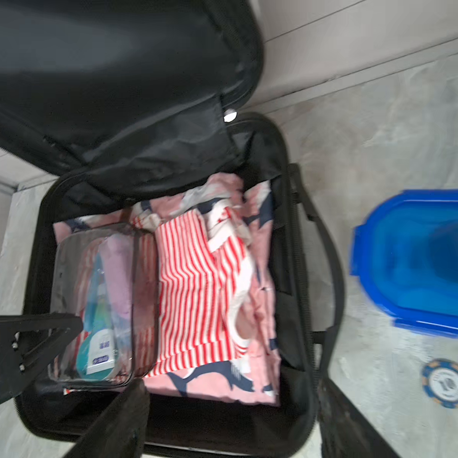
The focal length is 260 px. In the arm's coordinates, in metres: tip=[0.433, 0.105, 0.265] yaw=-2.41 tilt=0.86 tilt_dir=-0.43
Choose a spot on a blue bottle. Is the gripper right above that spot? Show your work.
Blue bottle: pixel (436, 254)
Where the gripper would land: (299, 354)
Error right in the image ≈ 0.104 m
Error up in the image ≈ 0.065 m
Image right, in the arm's axes = (cos(yaw), sin(yaw)) = (cos(-2.41), sin(-2.41)) = (-0.744, -0.668)
Image up, in the arm's axes = (-sin(yaw), cos(yaw)) = (0.668, -0.744)
Move = error right × image right + error up × image up = 0.104 × (-0.744, -0.668) + 0.065 × (0.668, -0.744) = (-0.034, -0.118) m
Goal = tip + move = (0.433, 0.105) + (-0.034, -0.118) = (0.399, -0.013) m
Distance to move = √((-0.034)² + (-0.118)²) = 0.123 m
Lined up (within 0.02 m)? 0.123 ≥ 0.02, so no
